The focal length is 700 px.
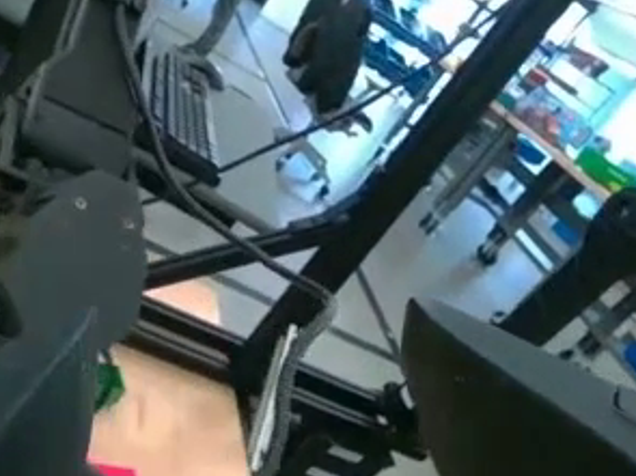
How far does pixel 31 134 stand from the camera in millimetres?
329

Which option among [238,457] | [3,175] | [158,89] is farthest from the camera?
[158,89]

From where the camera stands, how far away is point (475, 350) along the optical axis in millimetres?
90

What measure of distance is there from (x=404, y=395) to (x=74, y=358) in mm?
856

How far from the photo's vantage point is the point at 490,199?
507.8 centimetres

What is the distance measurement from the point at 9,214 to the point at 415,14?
4.89m

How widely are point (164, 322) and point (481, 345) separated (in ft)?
2.32

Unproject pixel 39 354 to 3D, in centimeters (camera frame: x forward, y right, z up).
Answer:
(8.1, -3.3, -1.4)

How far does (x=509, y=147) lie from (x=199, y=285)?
428.2cm

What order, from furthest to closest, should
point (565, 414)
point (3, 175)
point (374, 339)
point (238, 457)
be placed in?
point (374, 339), point (238, 457), point (3, 175), point (565, 414)

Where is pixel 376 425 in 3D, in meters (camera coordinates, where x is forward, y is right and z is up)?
(0.883, 0.065, -0.225)

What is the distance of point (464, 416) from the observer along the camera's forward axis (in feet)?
0.30

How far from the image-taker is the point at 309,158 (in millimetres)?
4474

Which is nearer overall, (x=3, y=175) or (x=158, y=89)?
(x=3, y=175)

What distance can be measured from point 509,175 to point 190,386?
4465mm

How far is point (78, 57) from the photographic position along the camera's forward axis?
0.36m

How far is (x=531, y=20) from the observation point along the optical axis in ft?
2.07

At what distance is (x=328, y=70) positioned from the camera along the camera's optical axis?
12.337ft

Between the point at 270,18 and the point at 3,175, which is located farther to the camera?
the point at 270,18

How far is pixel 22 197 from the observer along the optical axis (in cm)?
31.4

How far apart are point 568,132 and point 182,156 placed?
4.14 m

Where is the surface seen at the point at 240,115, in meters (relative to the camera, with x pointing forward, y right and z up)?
(1.321, -0.149, 0.234)

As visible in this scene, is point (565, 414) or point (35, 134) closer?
point (565, 414)
